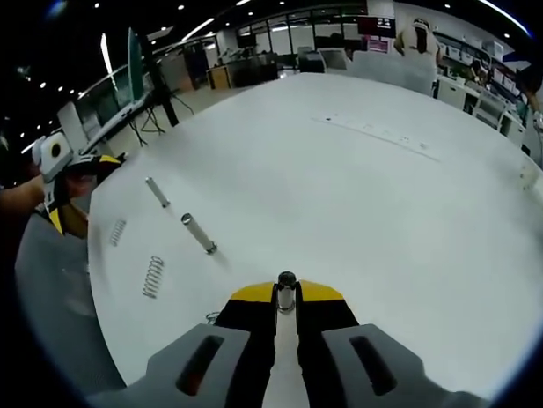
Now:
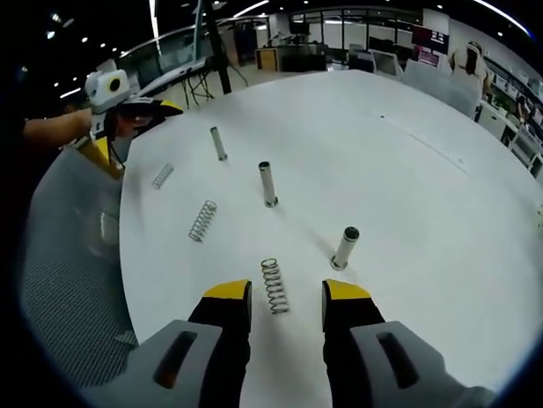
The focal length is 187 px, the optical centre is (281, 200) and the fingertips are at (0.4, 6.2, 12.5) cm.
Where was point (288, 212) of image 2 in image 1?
[228, 257]
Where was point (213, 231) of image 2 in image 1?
[163, 286]
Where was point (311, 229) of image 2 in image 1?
[254, 267]
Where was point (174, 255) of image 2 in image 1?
[136, 312]
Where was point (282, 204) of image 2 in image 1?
[222, 250]
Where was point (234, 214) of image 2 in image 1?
[180, 266]
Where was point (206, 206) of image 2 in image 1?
[153, 262]
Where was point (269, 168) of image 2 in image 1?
[194, 220]
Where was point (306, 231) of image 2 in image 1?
[249, 271]
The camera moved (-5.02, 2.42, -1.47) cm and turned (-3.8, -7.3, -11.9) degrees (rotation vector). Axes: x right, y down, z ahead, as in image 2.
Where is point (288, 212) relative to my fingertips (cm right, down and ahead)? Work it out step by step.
Same point in image 1: (228, 257)
Lens distortion: too large to triangulate
Estimated depth: about 21.0 cm
Right of the camera = (x - centre x) * depth / focal length = (288 - 281) * 21.0 / 187 = 0.8 cm
Down from the camera = (y - centre y) * depth / focal length = (212 - 200) * 21.0 / 187 = 1.3 cm
From the fingertips = (right, down, depth) - fingertips = (0.8, 1.3, 21.0) - (0.4, 6.2, 12.5) = (0.4, -4.9, 8.5) cm
Is that point where the fingertips would close? no
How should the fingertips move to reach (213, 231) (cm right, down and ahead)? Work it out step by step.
Same point in image 1: (163, 286)
Lens distortion: too large to triangulate
Estimated depth: about 20.2 cm
Right of the camera: about -7.7 cm
Down from the camera: about 3.5 cm
From the fingertips = (right, down, depth) - fingertips = (-7.7, 3.5, 20.2) - (0.4, 6.2, 12.5) = (-8.1, -2.7, 7.7) cm
Is that point where the fingertips would close? no
